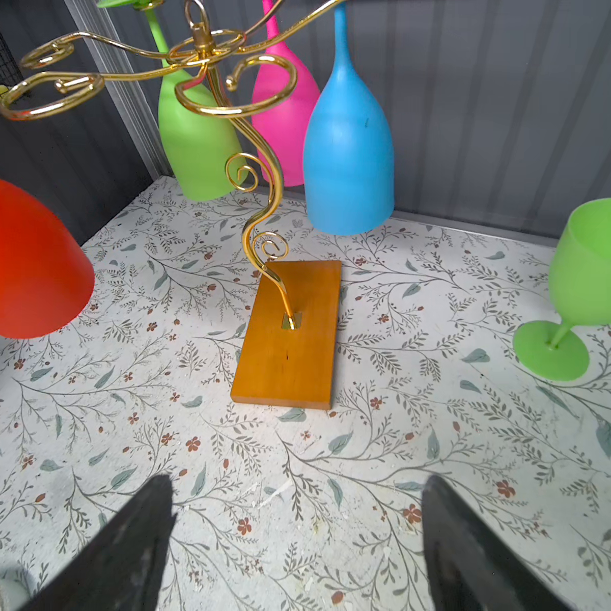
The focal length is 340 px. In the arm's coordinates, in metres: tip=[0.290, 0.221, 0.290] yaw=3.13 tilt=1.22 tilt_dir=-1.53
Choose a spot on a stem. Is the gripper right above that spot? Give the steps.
Stem: at (560, 336)
Going straight down, the gripper lands at: (350, 598)
Gap right in the picture ~ 0.252 m
Gap up in the picture ~ 0.204 m
Picture right, in the arm's axes = (cos(yaw), sin(yaw)) = (cos(3.13), sin(3.13)) = (-1.000, 0.012)
Picture up, in the arm's axes = (-sin(yaw), cos(yaw)) = (-0.012, -1.000)
Move = gap right * picture right + gap up * picture up = 0.252 * (-1.000, 0.012) + 0.204 * (-0.012, -1.000) = (-0.254, -0.201) m
Target = tip + move = (0.290, 0.221) + (-0.254, -0.201) = (0.036, 0.020) m
Length of the move = sqrt((-0.254)**2 + (-0.201)**2) = 0.324 m
Lined up (within 0.02 m)? 0.324 >= 0.02, so no
